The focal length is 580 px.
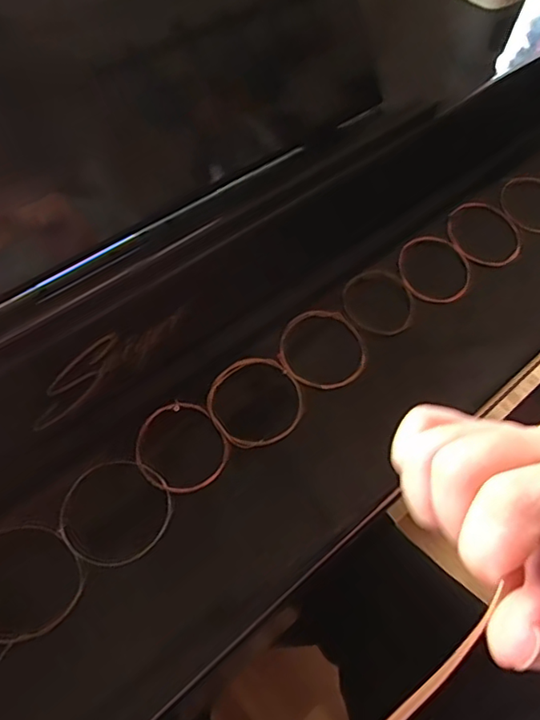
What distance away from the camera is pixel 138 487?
4.401 ft

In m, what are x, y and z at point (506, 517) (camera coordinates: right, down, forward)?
(0.068, 0.044, 0.158)

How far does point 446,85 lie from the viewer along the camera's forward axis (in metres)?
0.662

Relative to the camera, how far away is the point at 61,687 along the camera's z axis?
116.2 centimetres

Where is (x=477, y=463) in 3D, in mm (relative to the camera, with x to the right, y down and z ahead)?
(65, 32, 174)

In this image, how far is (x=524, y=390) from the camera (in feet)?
4.181

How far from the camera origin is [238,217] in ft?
2.715

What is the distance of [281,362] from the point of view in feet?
1.544

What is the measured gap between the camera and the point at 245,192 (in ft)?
2.602

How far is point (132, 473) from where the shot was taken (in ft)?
4.357

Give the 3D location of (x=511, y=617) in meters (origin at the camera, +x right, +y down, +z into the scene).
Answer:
(0.065, 0.068, 0.149)

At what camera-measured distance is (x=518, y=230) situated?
21.43 inches
